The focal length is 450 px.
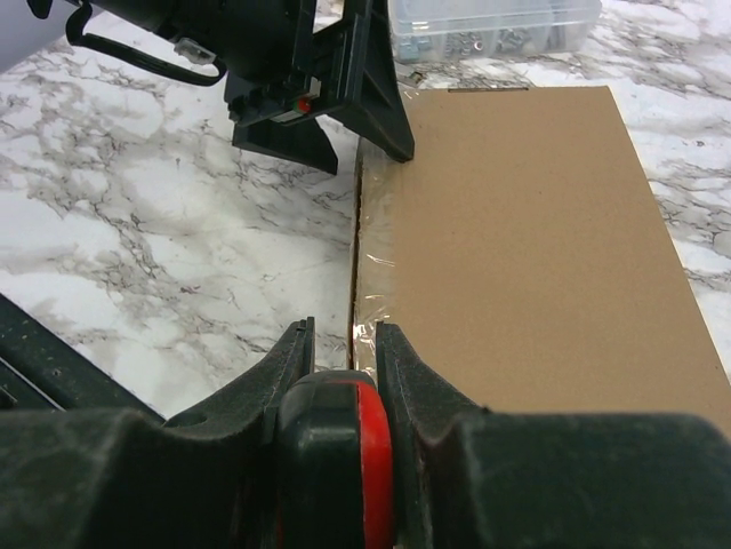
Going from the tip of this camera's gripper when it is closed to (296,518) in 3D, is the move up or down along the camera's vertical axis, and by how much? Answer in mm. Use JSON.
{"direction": "down", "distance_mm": 19}

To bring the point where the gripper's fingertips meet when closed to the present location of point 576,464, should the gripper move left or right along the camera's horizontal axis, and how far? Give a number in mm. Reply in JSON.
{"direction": "right", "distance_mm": 20}

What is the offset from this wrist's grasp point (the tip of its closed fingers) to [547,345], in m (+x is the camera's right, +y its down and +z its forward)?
(0.096, 0.015, 0.075)

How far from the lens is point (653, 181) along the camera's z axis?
363 mm

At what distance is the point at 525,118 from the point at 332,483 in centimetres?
30.6

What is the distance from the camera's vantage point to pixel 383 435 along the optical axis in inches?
3.04

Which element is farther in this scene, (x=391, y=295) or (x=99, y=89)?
(x=99, y=89)

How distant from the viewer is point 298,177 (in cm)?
37.7

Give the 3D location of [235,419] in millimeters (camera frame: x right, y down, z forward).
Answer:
(-22, 23, 74)

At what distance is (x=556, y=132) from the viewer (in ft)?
1.00

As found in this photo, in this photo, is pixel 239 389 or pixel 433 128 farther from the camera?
pixel 433 128

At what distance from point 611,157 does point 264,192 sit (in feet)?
0.85

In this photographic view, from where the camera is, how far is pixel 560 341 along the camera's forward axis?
0.23m

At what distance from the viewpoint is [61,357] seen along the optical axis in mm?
299

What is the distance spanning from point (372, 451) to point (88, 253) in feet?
1.15

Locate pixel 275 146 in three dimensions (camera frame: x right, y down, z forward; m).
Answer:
(-0.066, -0.092, 0.316)

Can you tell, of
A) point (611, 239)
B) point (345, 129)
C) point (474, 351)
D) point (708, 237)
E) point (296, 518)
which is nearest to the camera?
point (296, 518)

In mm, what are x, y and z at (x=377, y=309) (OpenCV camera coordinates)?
(4, 17, 239)

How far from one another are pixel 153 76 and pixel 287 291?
0.31 metres

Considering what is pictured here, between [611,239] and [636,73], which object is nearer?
[611,239]

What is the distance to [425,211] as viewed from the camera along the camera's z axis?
273mm

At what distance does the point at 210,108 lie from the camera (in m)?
0.43

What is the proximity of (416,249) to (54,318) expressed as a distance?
262 mm

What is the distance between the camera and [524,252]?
25.5 centimetres

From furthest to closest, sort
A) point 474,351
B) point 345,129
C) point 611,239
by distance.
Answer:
point 345,129, point 611,239, point 474,351

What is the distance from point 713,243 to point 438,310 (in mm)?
243

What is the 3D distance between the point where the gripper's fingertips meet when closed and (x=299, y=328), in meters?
0.02
